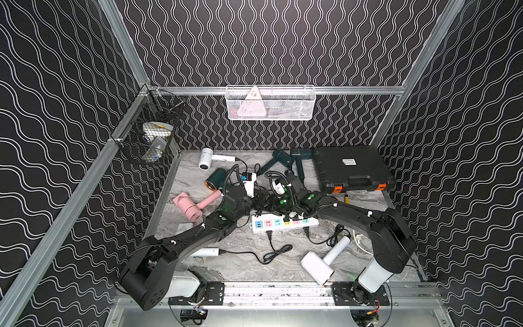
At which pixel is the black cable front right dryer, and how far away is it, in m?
(331, 241), 0.877 m
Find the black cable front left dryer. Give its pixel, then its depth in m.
(286, 248), 0.849 m
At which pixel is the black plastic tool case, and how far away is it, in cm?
(352, 168), 107.3 cm
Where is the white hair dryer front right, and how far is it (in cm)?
(320, 268), 78.2 cm
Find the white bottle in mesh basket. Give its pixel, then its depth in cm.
(154, 153), 84.1 cm
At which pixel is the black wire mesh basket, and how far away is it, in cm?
(148, 134), 83.1 cm
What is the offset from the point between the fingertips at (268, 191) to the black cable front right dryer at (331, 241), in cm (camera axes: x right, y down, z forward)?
27.4, 21.7, 4.6
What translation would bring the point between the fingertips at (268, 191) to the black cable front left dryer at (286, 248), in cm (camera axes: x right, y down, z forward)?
7.8, 23.8, 1.8
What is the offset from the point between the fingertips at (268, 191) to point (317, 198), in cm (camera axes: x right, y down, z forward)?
15.2, 0.4, -18.4
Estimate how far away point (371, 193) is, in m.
1.04
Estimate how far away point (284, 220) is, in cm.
91.7
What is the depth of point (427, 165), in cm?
121.2
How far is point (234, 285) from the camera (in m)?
0.79
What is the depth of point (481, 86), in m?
0.61
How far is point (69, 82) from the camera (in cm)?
56.4
